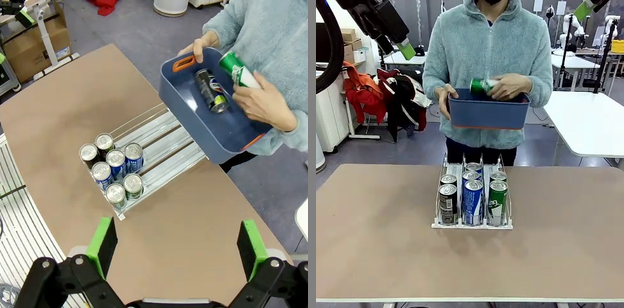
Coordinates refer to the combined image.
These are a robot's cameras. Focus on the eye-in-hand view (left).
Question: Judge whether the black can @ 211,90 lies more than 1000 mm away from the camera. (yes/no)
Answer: No

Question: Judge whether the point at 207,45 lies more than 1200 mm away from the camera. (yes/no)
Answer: No

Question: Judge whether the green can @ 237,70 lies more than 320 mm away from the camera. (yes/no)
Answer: Yes

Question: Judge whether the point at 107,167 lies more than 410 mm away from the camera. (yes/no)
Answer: Yes

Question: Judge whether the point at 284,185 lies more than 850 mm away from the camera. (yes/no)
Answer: Yes

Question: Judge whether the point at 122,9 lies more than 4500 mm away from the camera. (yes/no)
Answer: No

